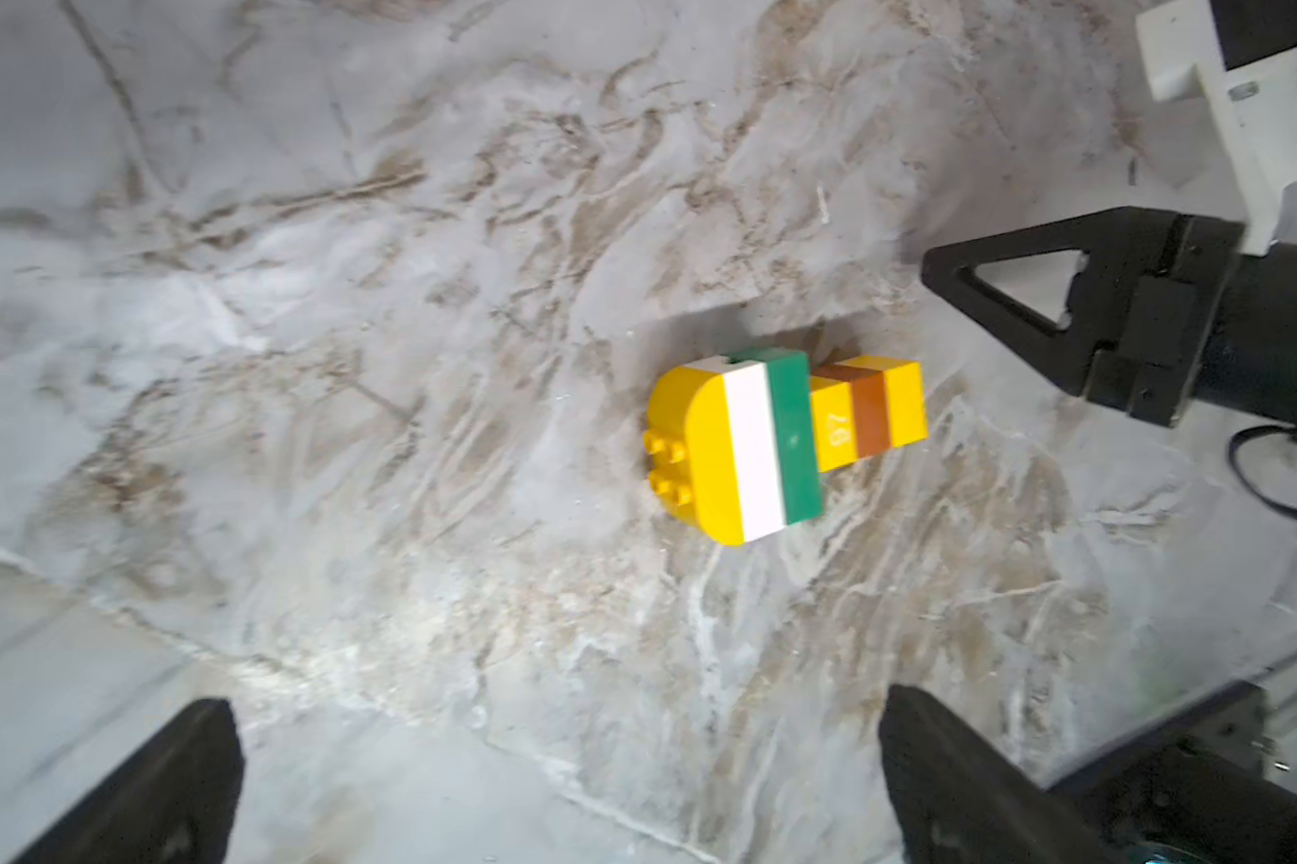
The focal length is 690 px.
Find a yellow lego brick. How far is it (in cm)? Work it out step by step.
Pixel: (903, 375)
Endpoints: (876, 356), (925, 438)
Apparent span = sqrt((925 - 876)^2 + (438 - 356)^2) = 96 px
Real span ≈ 4.1 cm
Depth = focal length * real span / apparent span = 690 * 4.1 / 96 = 29.5 cm
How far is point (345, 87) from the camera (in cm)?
23.8
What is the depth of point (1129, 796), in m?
0.403
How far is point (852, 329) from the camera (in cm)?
32.4
